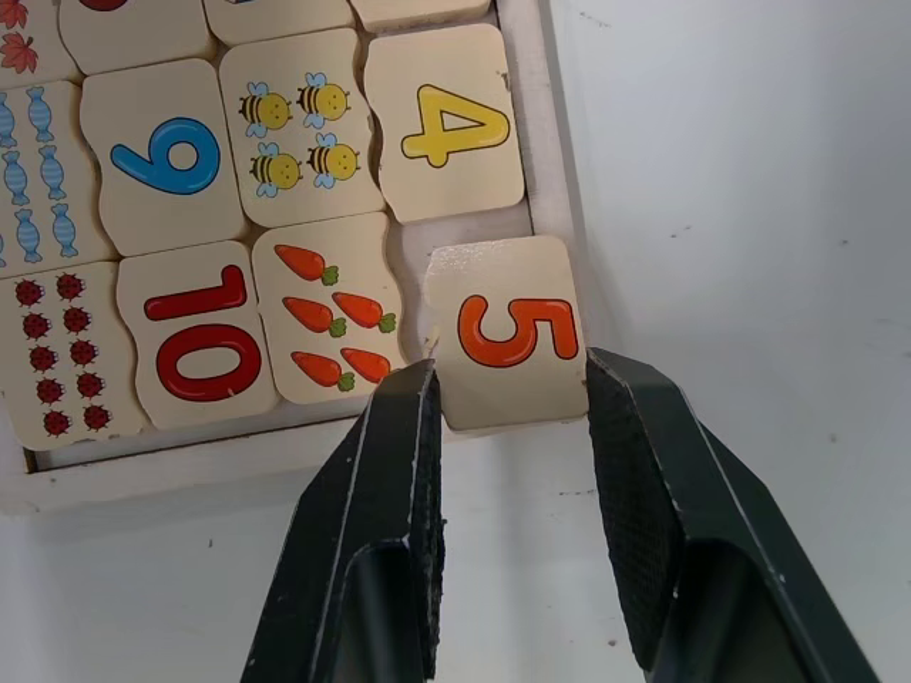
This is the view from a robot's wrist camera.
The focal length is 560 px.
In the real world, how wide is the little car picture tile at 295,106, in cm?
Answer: Approximately 2.7 centimetres.
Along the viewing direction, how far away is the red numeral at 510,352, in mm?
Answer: 95 millimetres from the camera.
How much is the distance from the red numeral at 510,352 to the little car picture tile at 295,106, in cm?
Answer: 6.3 centimetres
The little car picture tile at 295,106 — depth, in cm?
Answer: 10.5 centimetres or so.
